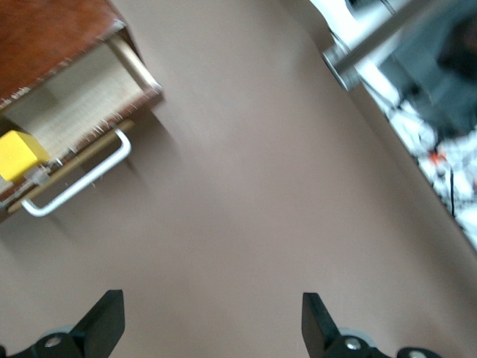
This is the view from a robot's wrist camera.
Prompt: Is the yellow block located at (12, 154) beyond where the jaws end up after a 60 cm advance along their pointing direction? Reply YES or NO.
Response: NO

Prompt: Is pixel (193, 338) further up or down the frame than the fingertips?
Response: down

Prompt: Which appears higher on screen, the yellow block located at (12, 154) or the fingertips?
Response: the yellow block located at (12, 154)

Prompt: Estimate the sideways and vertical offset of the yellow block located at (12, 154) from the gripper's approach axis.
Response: left by 27.8 cm, up by 7.9 cm

